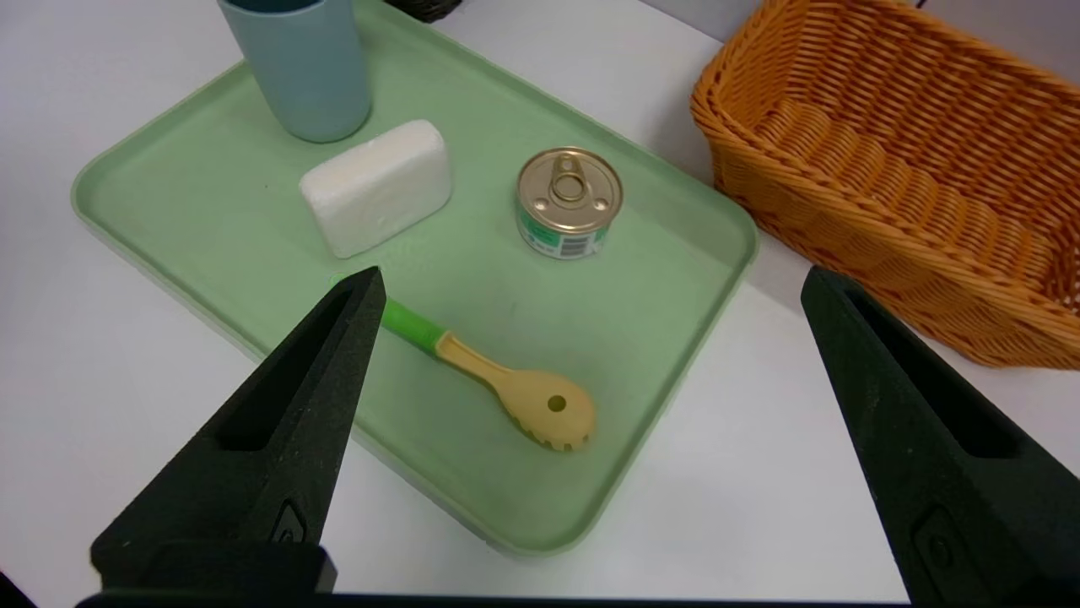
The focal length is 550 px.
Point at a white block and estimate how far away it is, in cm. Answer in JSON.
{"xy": [376, 188], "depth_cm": 30.7}
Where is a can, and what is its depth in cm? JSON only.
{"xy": [568, 180], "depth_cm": 34.4}
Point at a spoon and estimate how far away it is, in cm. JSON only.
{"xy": [545, 402], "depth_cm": 29.3}
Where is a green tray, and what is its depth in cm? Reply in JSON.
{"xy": [189, 199], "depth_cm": 35.1}
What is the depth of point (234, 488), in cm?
6.6
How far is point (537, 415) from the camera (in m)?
0.29
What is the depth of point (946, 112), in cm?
38.4
